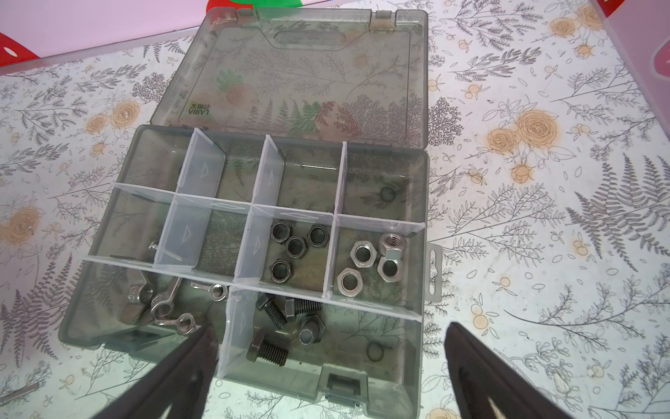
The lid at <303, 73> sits 30.2 centimetres from the gripper's fingertips.
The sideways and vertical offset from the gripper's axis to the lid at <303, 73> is 3.9 centimetres to the left and 9.5 centimetres up.
